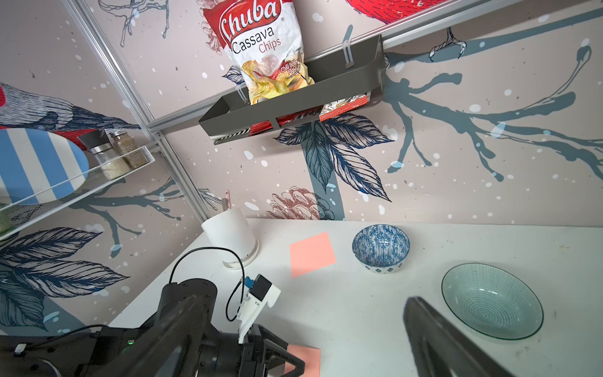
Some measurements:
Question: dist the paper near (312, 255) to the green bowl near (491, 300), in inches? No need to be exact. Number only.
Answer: 14

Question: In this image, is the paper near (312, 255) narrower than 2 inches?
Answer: No

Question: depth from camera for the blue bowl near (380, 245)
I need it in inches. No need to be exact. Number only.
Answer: 20

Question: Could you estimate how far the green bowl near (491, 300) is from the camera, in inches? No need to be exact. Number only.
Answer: 13

